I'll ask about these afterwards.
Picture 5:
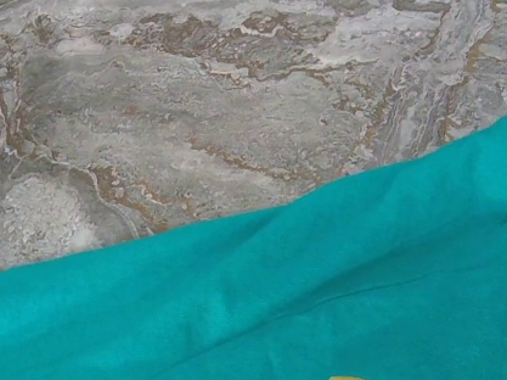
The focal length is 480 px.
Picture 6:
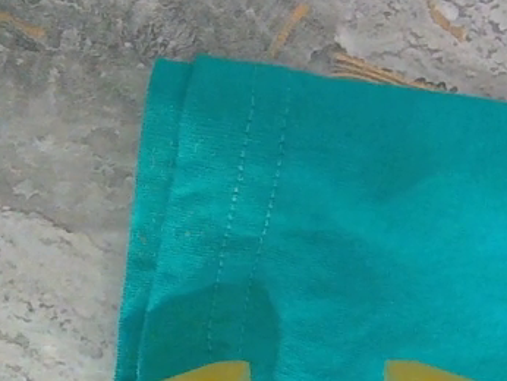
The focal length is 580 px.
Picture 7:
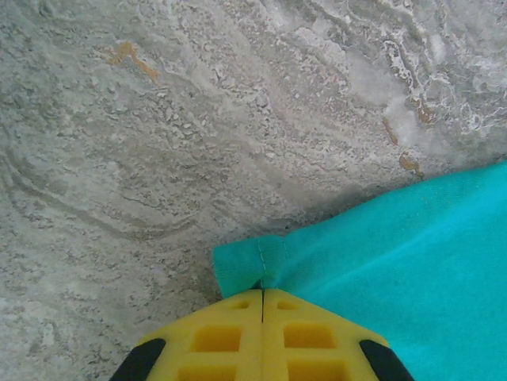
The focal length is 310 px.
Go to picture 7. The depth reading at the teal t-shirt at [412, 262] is 107 millimetres.
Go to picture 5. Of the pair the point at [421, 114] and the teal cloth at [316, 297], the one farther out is the point at [421, 114].
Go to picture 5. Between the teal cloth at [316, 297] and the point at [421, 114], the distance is 88 millimetres.
